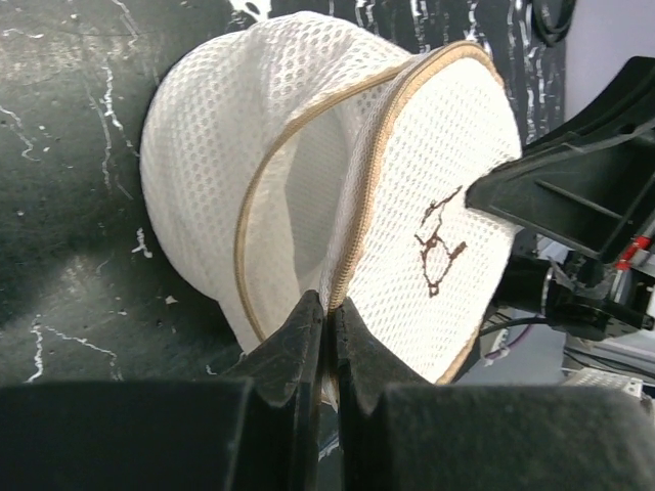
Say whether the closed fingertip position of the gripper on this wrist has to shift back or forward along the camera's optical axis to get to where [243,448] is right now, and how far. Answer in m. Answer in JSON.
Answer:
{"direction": "back", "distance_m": 0.114}

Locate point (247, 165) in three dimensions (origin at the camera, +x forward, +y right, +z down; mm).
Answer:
(178, -32, -32)

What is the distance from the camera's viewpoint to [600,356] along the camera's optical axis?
2.244 feet

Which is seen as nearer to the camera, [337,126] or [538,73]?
[337,126]

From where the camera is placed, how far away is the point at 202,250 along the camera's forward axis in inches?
7.60

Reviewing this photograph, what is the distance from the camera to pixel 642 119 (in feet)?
0.675

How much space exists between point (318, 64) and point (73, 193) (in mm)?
127

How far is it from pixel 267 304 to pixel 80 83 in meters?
0.133

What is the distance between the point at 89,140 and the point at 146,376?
0.125 metres

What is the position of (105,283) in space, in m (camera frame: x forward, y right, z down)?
(0.218, -0.109, 0.019)

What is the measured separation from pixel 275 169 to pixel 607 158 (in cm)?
16.8

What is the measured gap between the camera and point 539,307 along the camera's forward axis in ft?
1.521

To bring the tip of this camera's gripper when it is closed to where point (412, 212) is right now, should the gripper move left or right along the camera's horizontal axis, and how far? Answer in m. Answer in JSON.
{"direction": "right", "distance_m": 0.033}

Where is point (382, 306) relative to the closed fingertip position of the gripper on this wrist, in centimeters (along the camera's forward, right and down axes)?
(2.2, 2.1, 0.4)

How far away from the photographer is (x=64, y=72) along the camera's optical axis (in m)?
0.194

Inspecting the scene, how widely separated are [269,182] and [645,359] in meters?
0.692

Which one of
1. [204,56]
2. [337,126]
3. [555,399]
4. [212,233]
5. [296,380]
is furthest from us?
[204,56]

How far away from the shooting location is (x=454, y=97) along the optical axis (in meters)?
0.168

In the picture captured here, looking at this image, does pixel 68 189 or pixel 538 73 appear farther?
pixel 538 73

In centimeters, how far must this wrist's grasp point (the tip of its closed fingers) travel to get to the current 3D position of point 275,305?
2.7

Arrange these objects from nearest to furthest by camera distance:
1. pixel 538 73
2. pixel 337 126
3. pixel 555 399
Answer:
1. pixel 555 399
2. pixel 337 126
3. pixel 538 73

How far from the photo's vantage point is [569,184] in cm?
22.1

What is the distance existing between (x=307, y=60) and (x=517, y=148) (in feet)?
0.390

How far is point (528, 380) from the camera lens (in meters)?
0.641

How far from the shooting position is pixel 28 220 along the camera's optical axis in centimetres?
19.2

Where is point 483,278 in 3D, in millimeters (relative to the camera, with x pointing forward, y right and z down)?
(234, 83, 18)

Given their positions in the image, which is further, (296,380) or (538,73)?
(538,73)
